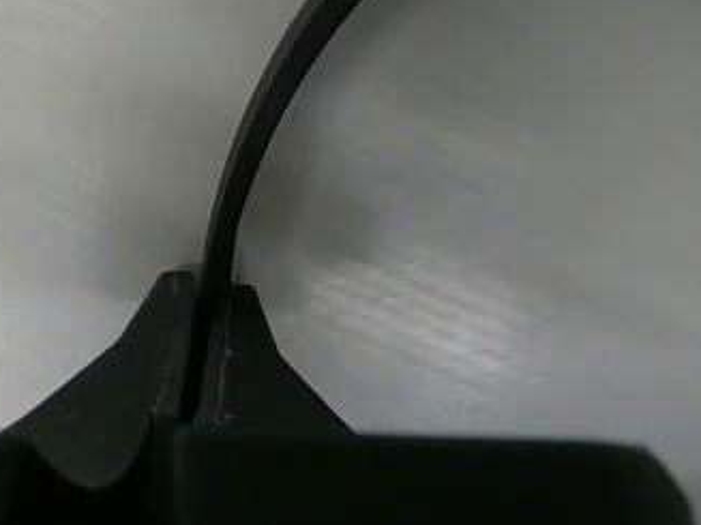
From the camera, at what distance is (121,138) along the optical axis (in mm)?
136

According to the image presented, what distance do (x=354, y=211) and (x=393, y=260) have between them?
12 mm

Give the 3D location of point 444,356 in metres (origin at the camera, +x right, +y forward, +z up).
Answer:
(0.017, 0.163, -0.017)

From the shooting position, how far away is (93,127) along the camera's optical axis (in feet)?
0.443

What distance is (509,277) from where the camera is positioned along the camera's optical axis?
0.157 m

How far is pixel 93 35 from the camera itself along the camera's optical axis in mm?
128

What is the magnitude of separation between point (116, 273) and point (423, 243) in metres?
0.055

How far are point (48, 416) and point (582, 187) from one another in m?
0.101

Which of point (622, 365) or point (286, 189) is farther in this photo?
point (622, 365)

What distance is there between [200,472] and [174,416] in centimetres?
5.5

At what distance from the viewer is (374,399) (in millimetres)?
165

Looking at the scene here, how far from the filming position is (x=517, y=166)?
5.80 inches

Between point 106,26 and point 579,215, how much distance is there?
0.285 ft

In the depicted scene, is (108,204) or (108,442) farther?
(108,204)

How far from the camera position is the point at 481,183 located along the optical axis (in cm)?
14.8

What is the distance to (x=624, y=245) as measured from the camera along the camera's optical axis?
156 mm

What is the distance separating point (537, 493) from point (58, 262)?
12.6 cm

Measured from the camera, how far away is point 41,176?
0.138 metres

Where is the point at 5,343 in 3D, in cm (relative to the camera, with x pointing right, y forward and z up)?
(-6.4, 15.1, -1.5)

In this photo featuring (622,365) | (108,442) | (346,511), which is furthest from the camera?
(622,365)

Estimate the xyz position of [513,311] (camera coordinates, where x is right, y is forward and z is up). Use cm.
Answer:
(2.9, 16.0, -0.9)

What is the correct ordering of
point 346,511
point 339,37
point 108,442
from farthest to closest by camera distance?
point 339,37
point 108,442
point 346,511

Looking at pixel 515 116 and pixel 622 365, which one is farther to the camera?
pixel 622 365
